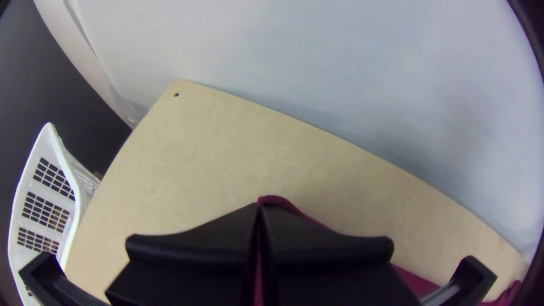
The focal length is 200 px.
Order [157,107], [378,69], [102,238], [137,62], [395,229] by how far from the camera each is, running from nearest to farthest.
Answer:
[378,69]
[395,229]
[102,238]
[157,107]
[137,62]

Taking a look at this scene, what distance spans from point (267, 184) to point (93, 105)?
124.7cm

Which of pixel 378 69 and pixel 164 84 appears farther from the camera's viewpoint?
pixel 164 84

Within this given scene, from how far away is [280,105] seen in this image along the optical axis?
0.684 feet

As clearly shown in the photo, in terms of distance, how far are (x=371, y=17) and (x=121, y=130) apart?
149.8cm

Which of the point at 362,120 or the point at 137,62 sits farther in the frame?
the point at 137,62

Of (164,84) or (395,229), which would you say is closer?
(395,229)

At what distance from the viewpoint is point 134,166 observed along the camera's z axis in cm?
19.4

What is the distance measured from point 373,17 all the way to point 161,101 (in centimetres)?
25.3

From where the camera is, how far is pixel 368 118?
16.2 cm

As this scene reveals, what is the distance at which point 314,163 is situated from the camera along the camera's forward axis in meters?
0.175

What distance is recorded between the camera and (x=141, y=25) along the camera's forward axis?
0.575 ft

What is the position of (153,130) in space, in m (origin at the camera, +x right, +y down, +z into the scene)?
(-0.128, -0.032, 0.213)

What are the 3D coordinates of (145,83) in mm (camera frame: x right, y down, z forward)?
(-217, -141, 314)

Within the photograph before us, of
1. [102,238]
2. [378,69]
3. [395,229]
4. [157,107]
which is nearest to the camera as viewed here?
[378,69]

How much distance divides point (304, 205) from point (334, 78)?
0.111 m

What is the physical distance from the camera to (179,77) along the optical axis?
0.819ft

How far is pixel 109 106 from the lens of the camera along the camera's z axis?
947 millimetres

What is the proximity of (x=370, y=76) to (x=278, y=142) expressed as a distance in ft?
0.344

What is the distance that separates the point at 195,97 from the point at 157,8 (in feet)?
0.403

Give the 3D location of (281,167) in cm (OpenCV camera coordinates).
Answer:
(2.1, 1.0, 17.7)

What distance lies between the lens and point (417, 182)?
0.153 m

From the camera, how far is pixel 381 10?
0.077 metres
